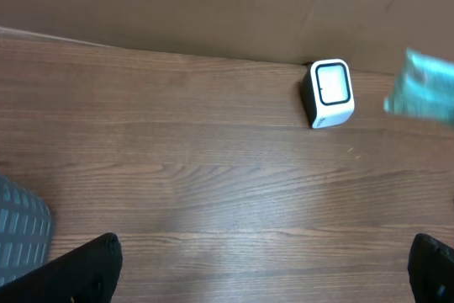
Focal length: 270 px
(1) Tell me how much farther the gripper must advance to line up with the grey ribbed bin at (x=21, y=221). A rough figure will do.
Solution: 8 inches
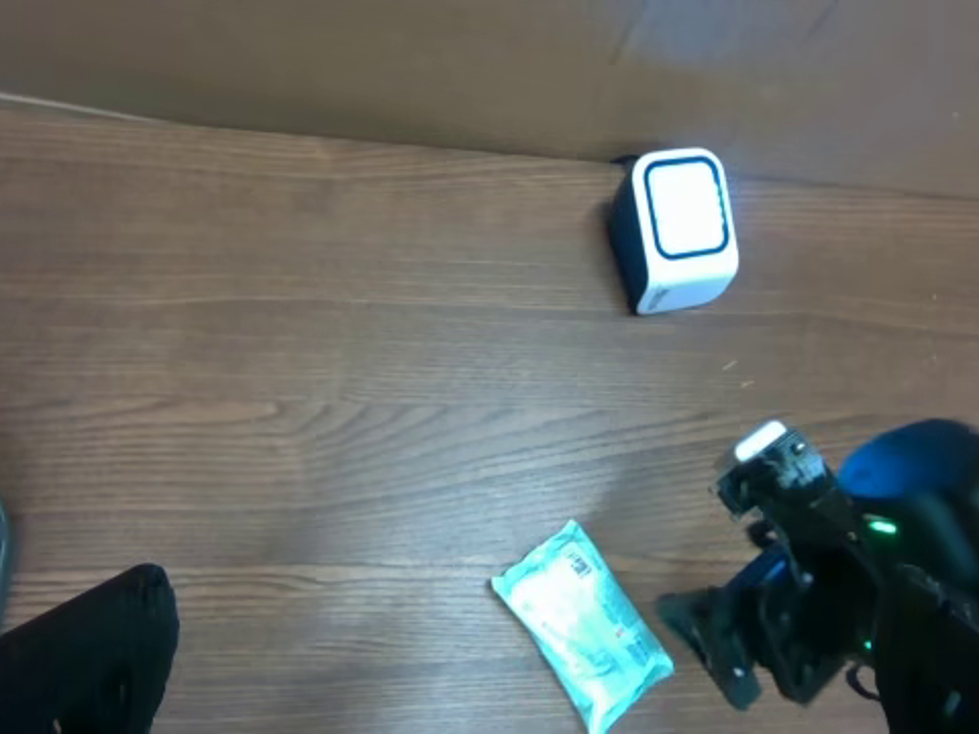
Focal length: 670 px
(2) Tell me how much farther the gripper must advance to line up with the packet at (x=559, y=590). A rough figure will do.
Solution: 12 inches
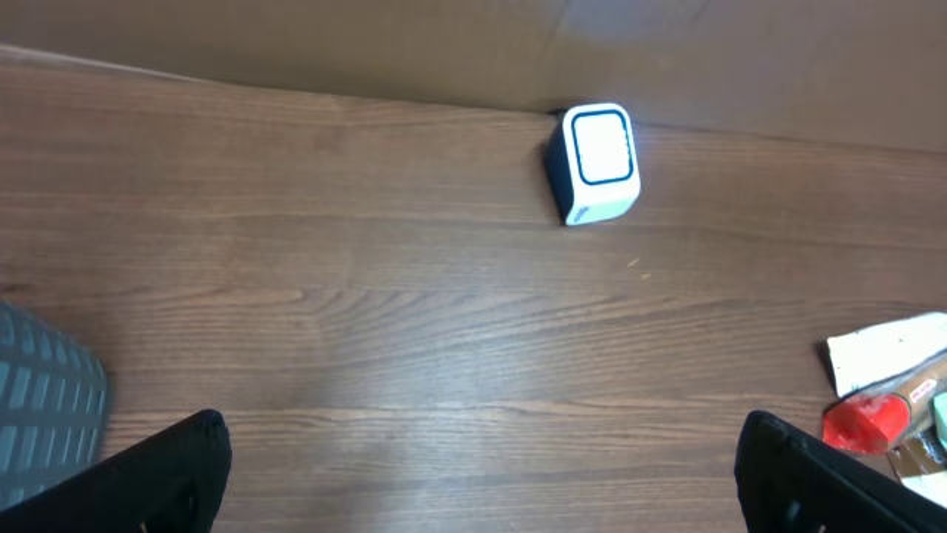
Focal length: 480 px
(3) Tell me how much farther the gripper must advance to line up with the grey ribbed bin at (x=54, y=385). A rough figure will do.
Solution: 8 inches
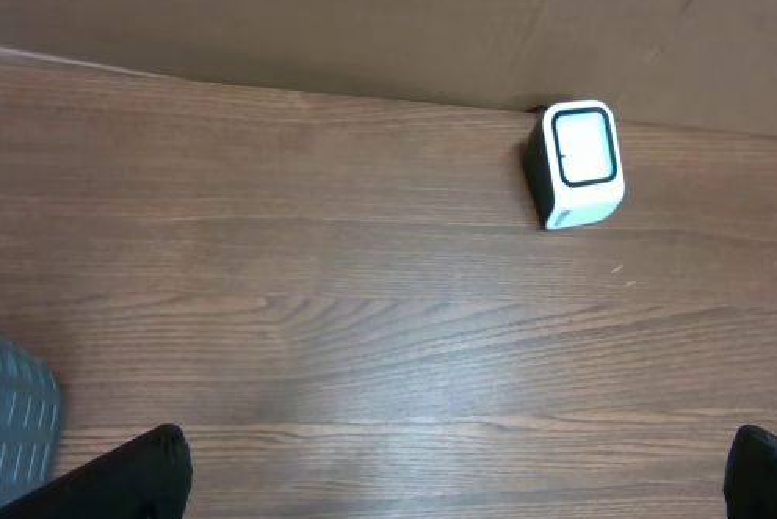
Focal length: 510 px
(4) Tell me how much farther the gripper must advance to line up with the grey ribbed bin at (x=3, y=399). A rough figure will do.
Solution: 8 inches
